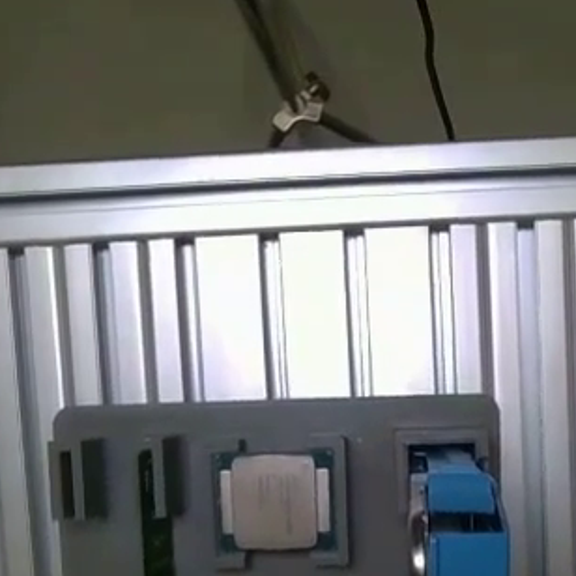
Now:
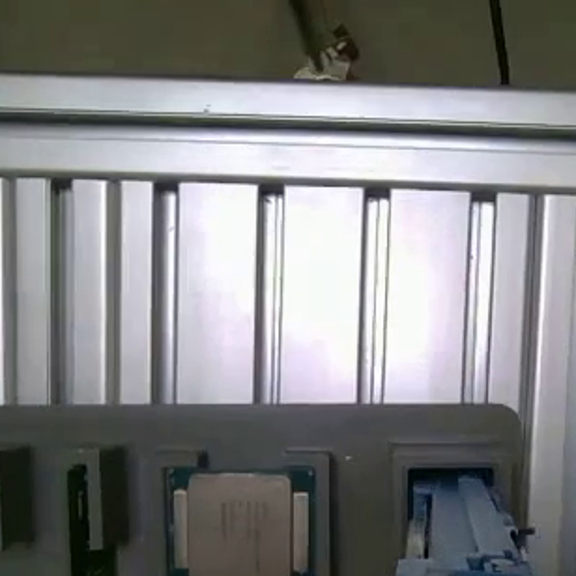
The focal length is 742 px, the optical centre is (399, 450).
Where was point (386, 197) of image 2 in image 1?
[361, 235]
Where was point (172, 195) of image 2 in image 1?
[189, 247]
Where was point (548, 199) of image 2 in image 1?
[491, 226]
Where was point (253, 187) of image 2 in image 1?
[253, 236]
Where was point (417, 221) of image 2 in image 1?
[388, 252]
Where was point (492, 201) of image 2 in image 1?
[447, 231]
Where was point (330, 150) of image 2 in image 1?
[312, 202]
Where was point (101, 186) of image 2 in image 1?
[132, 245]
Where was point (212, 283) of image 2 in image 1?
[226, 315]
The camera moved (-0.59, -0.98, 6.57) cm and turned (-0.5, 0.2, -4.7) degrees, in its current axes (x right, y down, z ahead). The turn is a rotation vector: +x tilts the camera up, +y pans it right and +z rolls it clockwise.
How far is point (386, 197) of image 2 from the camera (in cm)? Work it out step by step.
Match in image 1: (361, 235)
Lens distortion: small
With the camera's turn undone = (361, 235) rotated by (0.5, -0.2, 4.7) degrees = (376, 225)
Shift in y = 225 - 197 = 28 px
Pixels from centre = 225 - 450 = -225 px
Depth = (focal length × move down - pixels from centre × move ahead) / shift = (742 × (-0.98) - (-225) × 6.57) / 28 = (-727.16 - (-1478.25)) / 28 = 751.09 / 28 = 26.8 cm
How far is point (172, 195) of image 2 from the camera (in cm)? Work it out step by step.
Match in image 1: (189, 247)
Lens distortion: small
With the camera's turn undone = (189, 247) rotated by (0.5, -0.2, 4.7) degrees = (203, 223)
Shift in x = 203 - 172 = 31 px
Pixels from centre = 203 - 399 = -196 px
Depth = (focal length × move right - pixels from centre × move ahead) / shift = (742 × (-0.59) - (-196) × 6.57) / 31 = (-437.78 - (-1287.72)) / 31 = 849.94 / 31 = 27.4 cm
